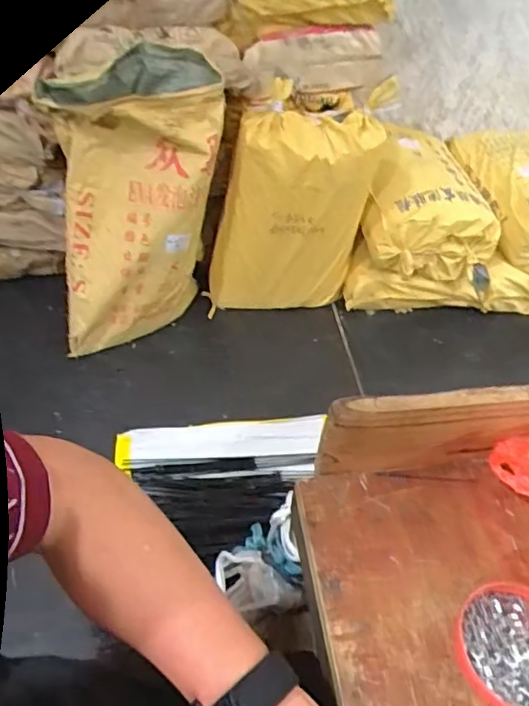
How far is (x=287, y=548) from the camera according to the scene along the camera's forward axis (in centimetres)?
49.6

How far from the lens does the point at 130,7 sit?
5.332 feet

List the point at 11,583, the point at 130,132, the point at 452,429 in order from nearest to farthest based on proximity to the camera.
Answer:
the point at 452,429, the point at 11,583, the point at 130,132

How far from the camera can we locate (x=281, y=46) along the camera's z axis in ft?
5.114

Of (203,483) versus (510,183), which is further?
(510,183)

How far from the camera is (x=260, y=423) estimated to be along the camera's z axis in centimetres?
148.6

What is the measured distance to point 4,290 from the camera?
1774mm

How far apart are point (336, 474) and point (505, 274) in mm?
1537

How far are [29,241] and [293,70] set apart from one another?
94.8 cm

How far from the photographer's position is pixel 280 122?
1.436 m

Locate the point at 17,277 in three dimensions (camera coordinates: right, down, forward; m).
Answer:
(-0.801, -0.245, 1.829)

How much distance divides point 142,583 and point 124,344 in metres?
1.429

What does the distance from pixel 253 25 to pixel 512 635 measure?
1752 mm

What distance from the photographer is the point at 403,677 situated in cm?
36.9

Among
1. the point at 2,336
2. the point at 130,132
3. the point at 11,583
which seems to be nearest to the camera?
the point at 11,583

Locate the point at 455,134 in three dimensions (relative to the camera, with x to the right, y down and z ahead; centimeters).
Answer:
(71.5, -81.8, 210.7)

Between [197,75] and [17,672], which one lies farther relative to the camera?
[197,75]

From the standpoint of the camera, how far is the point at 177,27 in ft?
4.979

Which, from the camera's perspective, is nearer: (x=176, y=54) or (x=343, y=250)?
(x=176, y=54)

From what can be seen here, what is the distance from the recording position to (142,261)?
1501mm

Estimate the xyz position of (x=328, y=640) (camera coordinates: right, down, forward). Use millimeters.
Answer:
(44, 197, 386)

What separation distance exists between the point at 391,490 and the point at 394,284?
55.11 inches

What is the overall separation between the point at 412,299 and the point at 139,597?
1.669 metres
